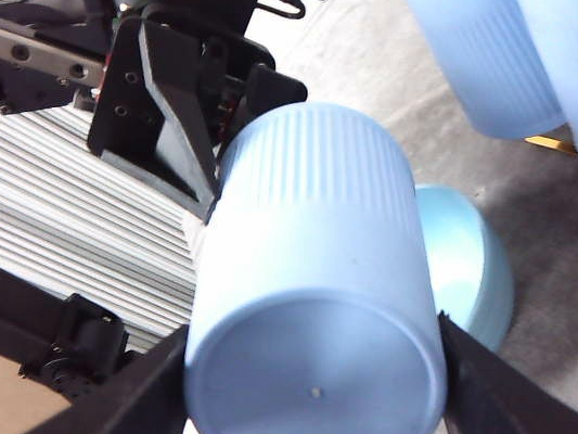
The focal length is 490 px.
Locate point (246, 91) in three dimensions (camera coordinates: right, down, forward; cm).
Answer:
(-1.9, -5.7, 22.2)

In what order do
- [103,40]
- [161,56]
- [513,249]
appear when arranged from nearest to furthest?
[161,56], [103,40], [513,249]

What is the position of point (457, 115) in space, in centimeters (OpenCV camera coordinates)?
(12.9, -7.8, 37.1)

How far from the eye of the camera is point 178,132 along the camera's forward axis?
16.5 cm

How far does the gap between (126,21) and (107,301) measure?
135.8 centimetres

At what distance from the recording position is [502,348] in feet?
0.818

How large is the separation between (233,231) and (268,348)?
29 millimetres

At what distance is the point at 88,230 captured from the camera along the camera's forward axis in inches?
53.45

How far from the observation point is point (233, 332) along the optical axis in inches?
3.77

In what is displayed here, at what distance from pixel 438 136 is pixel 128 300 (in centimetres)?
126.3

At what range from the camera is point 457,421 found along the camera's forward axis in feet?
0.326

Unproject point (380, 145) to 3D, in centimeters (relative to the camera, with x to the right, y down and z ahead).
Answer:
(2.5, -2.0, 13.5)

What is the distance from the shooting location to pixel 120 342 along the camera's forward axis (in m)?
0.488

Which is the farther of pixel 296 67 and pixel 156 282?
pixel 156 282

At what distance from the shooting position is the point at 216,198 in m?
0.142

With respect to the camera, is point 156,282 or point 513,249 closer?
point 513,249

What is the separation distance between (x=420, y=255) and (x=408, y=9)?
48.2cm

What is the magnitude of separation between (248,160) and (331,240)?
46 mm

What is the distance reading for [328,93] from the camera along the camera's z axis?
59.0cm

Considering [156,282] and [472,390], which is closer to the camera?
[472,390]

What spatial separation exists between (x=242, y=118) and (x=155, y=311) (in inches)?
53.86

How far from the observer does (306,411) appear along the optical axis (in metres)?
0.101

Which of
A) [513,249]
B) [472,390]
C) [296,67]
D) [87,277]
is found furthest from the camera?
[87,277]
